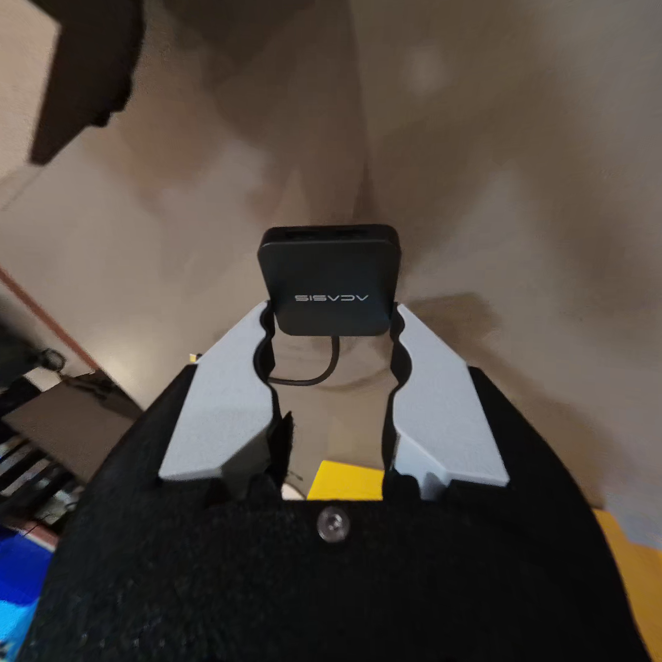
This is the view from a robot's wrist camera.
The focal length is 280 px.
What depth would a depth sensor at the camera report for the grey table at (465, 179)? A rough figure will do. 141 mm
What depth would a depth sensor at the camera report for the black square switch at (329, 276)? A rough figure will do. 123 mm
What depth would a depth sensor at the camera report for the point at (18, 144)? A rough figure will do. 84 mm
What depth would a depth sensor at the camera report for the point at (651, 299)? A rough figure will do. 148 mm
